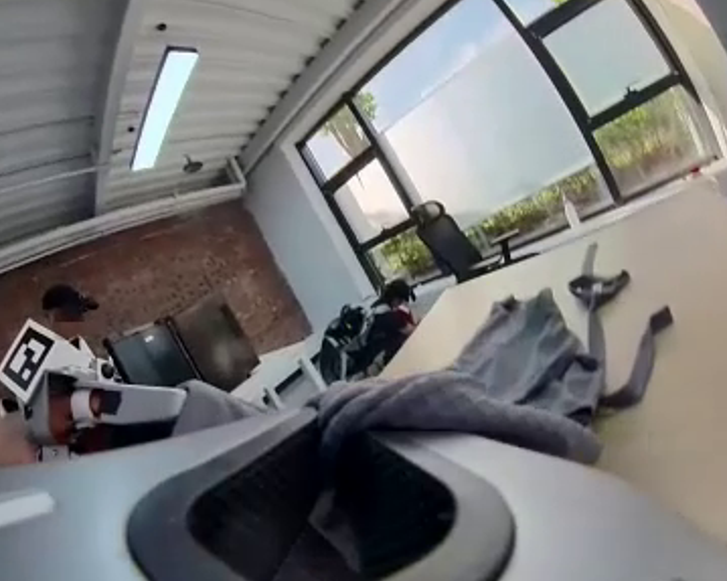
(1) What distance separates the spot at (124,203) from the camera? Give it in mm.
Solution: 2775 millimetres.
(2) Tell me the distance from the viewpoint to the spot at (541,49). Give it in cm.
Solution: 176.9 centimetres.
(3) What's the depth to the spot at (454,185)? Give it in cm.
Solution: 271.2 centimetres.
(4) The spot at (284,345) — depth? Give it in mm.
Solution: 3795 millimetres.
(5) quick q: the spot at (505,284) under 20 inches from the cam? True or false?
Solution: False.
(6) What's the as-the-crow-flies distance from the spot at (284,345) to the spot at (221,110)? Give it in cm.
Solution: 280.1 centimetres.
